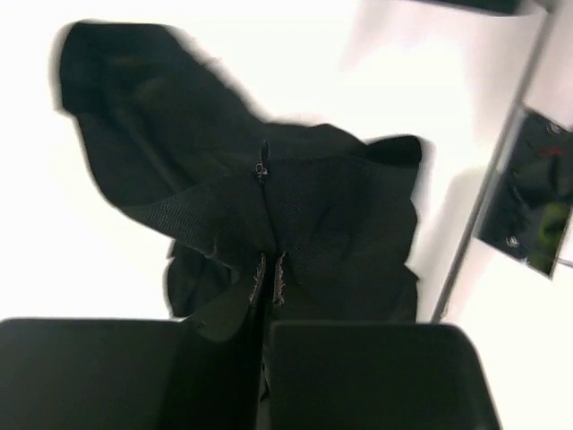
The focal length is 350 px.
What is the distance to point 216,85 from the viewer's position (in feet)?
1.35

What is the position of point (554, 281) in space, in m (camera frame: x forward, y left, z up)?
(0.468, -0.361, -0.085)

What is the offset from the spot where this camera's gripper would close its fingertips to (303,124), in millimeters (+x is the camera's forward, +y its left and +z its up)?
(278, -26, 130)

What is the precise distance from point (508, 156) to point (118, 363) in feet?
1.81

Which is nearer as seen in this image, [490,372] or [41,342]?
[41,342]

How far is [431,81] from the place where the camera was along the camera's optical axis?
18.41 inches

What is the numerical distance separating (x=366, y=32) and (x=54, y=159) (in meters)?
0.41

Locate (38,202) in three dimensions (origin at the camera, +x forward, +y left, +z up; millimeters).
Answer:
(376, 269, 17)

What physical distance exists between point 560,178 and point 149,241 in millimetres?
469

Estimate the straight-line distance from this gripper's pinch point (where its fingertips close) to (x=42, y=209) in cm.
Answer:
34.4

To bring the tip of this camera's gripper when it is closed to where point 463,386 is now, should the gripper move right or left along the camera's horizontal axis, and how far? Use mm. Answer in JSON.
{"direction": "right", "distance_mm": 21}

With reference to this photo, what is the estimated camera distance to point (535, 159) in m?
0.47

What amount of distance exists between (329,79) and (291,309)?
1.353 ft

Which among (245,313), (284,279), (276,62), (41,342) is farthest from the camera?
(276,62)

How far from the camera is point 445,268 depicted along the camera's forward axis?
1.469ft

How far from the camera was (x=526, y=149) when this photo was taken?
0.47m

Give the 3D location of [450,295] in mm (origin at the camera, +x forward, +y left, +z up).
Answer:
(443, -208, -97)

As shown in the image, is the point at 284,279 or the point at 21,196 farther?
the point at 21,196

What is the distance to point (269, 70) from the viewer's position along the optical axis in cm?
43.2

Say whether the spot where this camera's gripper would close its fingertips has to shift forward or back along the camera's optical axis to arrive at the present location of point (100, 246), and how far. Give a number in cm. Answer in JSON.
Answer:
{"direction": "forward", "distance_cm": 23.3}

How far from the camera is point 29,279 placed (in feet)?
1.21

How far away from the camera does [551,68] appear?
1.622ft

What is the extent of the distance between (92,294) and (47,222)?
0.09 metres

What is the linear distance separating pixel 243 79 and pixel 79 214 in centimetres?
24.3

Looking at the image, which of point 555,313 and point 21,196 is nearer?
point 21,196

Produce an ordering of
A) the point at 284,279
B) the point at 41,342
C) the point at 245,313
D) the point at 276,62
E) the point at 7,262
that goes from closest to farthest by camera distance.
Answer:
the point at 41,342, the point at 245,313, the point at 284,279, the point at 7,262, the point at 276,62

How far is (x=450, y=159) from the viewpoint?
1.516ft
